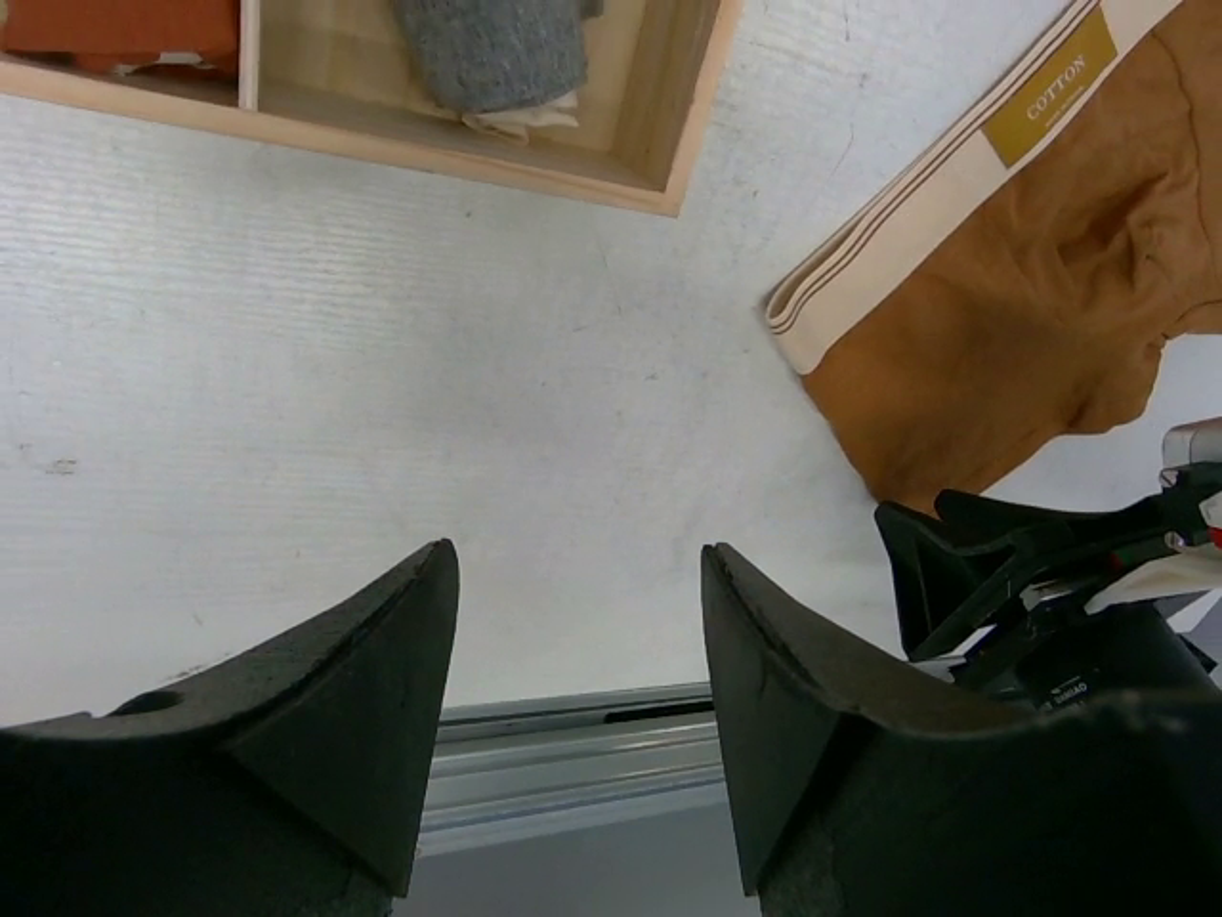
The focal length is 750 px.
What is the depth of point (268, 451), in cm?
26.7
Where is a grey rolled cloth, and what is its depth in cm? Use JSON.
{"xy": [495, 48], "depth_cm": 18.7}
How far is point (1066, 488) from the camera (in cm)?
45.8
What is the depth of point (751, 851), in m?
0.10
